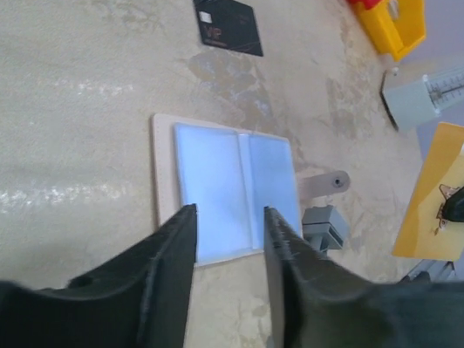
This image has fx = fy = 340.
Looking at the picture, would you say the black card located at <226, 21> is left or right of the gold card located at <460, 152>?

left

Will the fingertips go beyond the gold card located at <460, 152> if the gripper is pushed forward 0.1 metres? Answer yes or no.

yes

to bring the black card located at <226, 21> to the gold card located at <460, 152>, closer to camera or farther from camera?

closer

Measured from the black card located at <226, 21>, is the gold card located at <460, 152> up or down in the camera frame?

down

